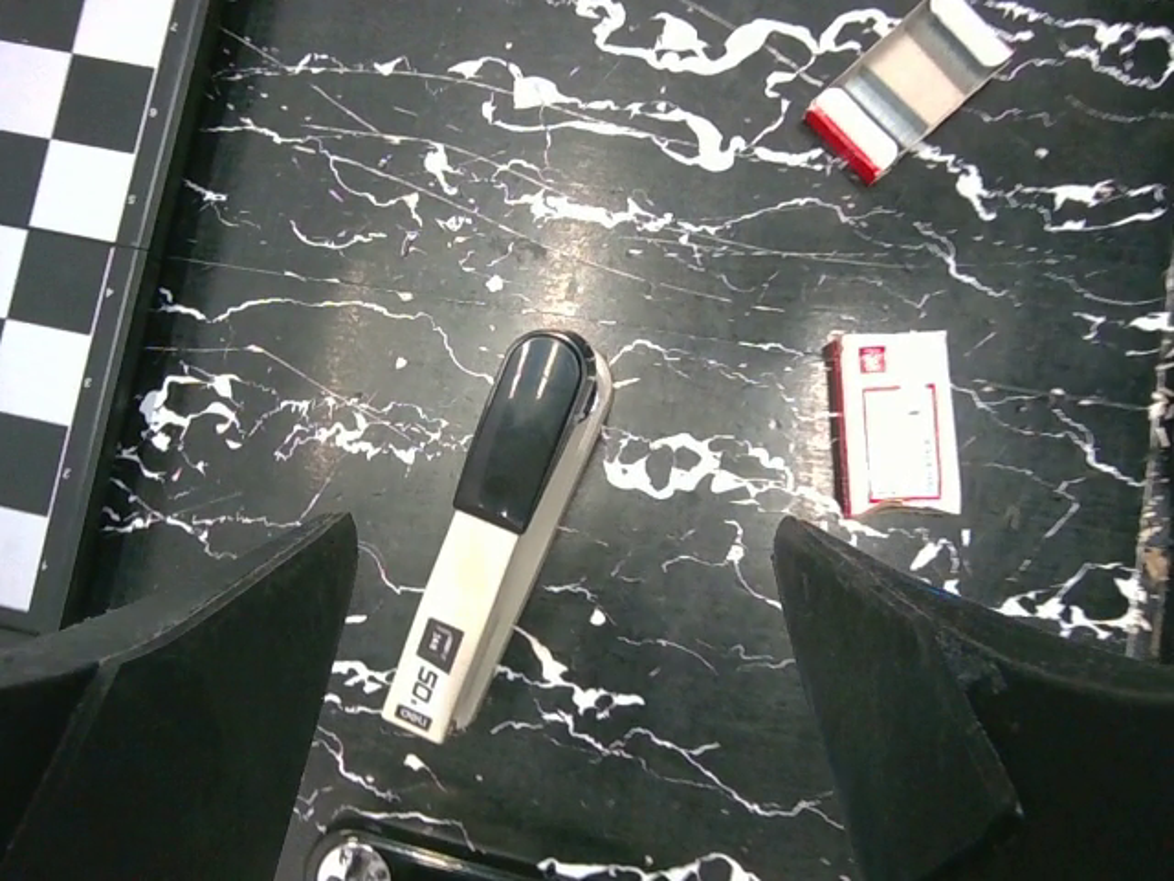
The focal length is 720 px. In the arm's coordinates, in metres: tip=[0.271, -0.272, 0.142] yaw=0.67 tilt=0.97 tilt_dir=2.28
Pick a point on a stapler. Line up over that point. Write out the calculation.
Stapler: at (505, 533)
Spot straight below the gripper: (588, 523)
Gap right in the picture ≈ -0.025 m
Gap up in the picture ≈ -0.002 m
Picture right, in the arm's axes = (cos(yaw), sin(yaw)) = (cos(0.67), sin(0.67)) = (0.784, 0.621)
Picture up, in the arm's axes = (-sin(yaw), cos(yaw)) = (-0.621, 0.784)
Move = gap right × picture right + gap up × picture up = -0.025 × (0.784, 0.621) + (-0.002) × (-0.621, 0.784) = (-0.018, -0.017) m
Target = tip + move = (0.271, -0.272) + (-0.018, -0.017) = (0.253, -0.289) m
Length of the move = √((-0.018)² + (-0.017)²) = 0.025 m
Already lined up (within 0.02 m)? 0.025 ≥ 0.02, so no
